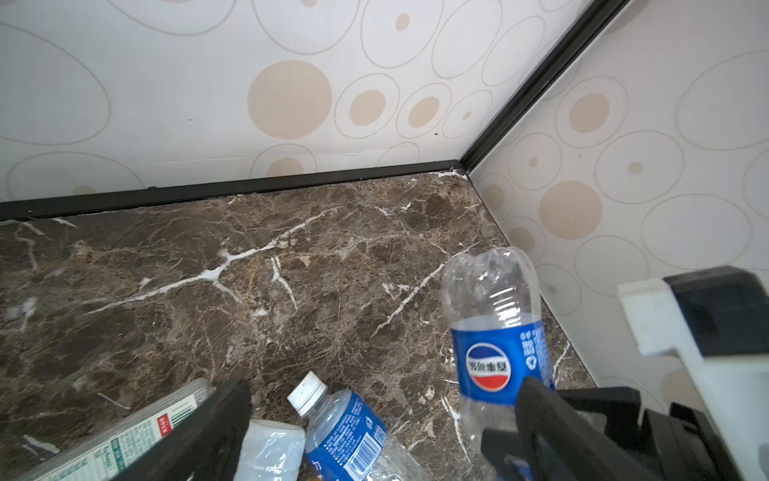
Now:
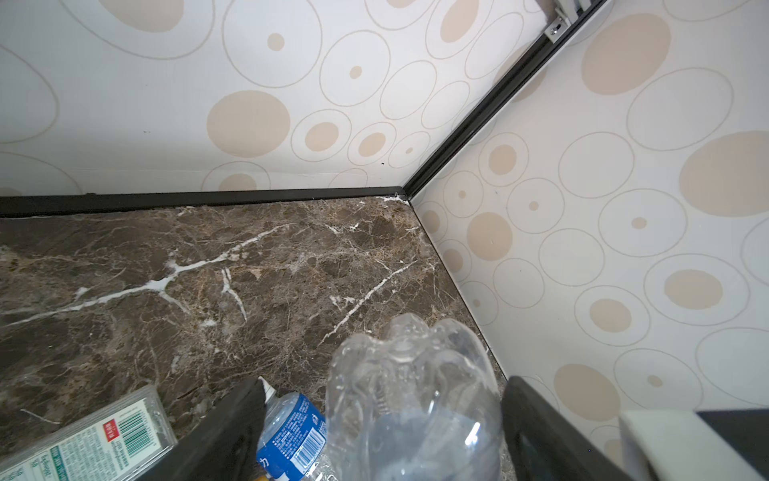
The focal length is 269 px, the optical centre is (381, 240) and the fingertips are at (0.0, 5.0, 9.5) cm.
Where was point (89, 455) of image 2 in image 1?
[145, 449]
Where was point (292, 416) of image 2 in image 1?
[344, 419]
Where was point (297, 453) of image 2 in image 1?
[351, 460]
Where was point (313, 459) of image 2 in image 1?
[368, 469]
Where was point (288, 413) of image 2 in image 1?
[340, 414]
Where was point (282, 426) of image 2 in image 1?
[333, 429]
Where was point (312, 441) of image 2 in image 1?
[367, 448]
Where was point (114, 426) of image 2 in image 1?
[167, 421]
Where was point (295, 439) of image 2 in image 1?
[348, 445]
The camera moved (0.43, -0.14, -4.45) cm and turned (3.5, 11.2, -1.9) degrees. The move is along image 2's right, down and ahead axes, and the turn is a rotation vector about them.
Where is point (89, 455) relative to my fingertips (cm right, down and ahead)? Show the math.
Same point in image 1: (145, 449)
Lens distortion: small
Corrected for the turn = (145, 449) rotated by (-3.5, -11.2, 1.9) degrees = (0, 523)
Shift in x = 0 − 89 = -89 px
Pixels from centre = 0 − 381 = -381 px
Depth = (focal length × move right − pixels from centre × move ahead) ÷ shift = (269 × 0.43 − (-381) × (-4.45)) ÷ (-89) = (115.67 − 1695.45) ÷ (-89) = -1579.78 ÷ (-89) = 17.8 cm
Right of the camera ≈ -19.4 cm
Down from the camera ≈ 13.4 cm
From the fingertips = (right, down, depth) − fingertips = (-19.4, 13.4, 17.8) − (0.0, 5.0, 9.5) = (-19.4, 8.4, 8.3) cm
If I closed now, would that point be between the fingertips? no
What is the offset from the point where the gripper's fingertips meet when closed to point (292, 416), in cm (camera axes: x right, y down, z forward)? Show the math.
Same point in image 1: (344, 419)
Lens distortion: small
Corrected for the turn = (344, 419) rotated by (-3.5, -11.2, 1.9) degrees = (278, 452)
Shift in y = 452 − 416 = 36 px
Pixels from centre = 452 − 240 = 212 px
Depth = (focal length × move down − pixels from centre × move ahead) ÷ shift = (269 × (-0.14) − 212 × (-4.45)) ÷ 36 = (-37.66 − (-943.4)) ÷ 36 = 905.74 ÷ 36 = 25.2 cm
Right of the camera ≈ -8.3 cm
Down from the camera ≈ 15.5 cm
From the fingertips = (right, down, depth) − fingertips = (-8.3, 15.5, 25.2) − (0.0, 5.0, 9.5) = (-8.3, 10.5, 15.7) cm
If I closed now, would that point be between the fingertips? no
